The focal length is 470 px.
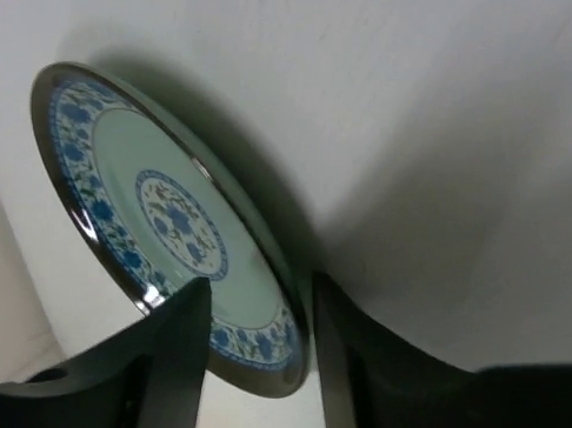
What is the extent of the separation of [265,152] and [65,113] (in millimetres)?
88

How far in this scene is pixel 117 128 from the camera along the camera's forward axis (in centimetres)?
16.3

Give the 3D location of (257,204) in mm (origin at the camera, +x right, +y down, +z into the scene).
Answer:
(-9, -3, 148)

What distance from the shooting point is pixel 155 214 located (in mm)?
189

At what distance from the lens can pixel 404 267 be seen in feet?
0.395

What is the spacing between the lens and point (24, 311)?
0.735m

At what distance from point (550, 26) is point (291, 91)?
0.056 m

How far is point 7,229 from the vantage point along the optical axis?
535 mm

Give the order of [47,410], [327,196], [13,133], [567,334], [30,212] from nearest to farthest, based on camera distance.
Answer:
1. [47,410]
2. [567,334]
3. [327,196]
4. [13,133]
5. [30,212]

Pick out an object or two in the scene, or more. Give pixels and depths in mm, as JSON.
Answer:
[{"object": "plate", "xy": [165, 215], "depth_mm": 184}]

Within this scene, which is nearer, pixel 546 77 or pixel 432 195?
pixel 546 77

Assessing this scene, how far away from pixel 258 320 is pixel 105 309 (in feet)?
0.790

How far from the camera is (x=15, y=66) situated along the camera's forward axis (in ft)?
0.696

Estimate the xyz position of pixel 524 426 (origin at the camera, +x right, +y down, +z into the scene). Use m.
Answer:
(0.016, 0.014, 0.031)

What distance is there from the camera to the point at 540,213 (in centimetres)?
8.8

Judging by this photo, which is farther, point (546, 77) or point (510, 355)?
point (510, 355)

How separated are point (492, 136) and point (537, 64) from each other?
0.59 inches

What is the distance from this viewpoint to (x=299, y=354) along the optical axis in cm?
16.1
